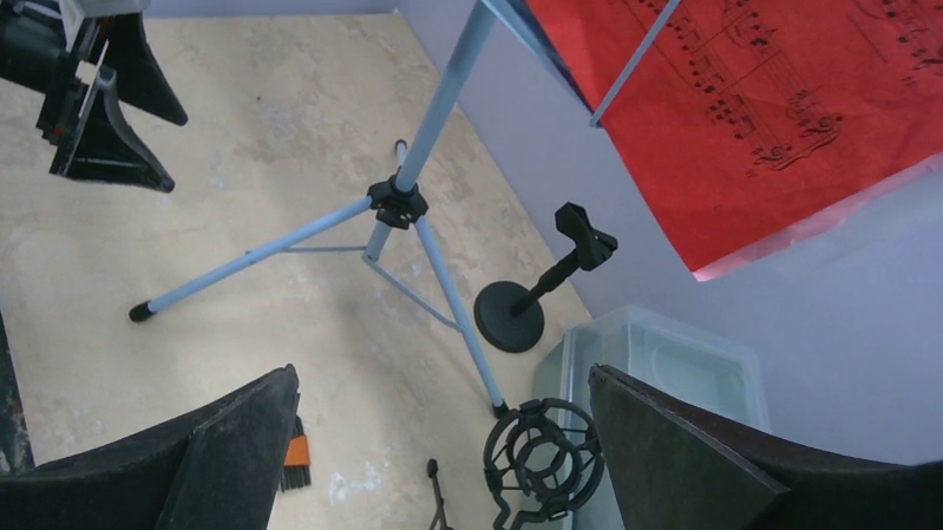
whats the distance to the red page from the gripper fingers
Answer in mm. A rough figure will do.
147 mm.
